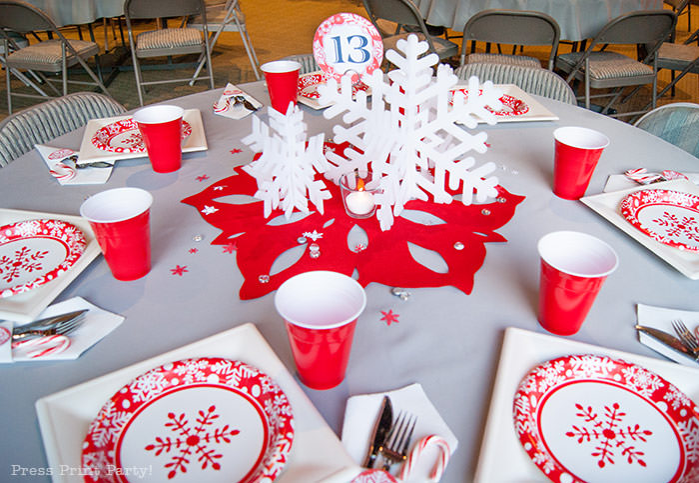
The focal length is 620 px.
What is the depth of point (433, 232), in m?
0.944
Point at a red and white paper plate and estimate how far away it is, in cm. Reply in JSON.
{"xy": [126, 137], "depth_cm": 120.6}
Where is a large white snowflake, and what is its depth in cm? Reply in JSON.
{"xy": [412, 131], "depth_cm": 88.8}
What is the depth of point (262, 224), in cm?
96.9
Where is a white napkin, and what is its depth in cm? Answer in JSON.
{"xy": [81, 335], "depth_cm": 76.0}
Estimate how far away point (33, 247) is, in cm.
89.1
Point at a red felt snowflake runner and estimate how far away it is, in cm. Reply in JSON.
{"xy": [335, 230], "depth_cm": 94.9}
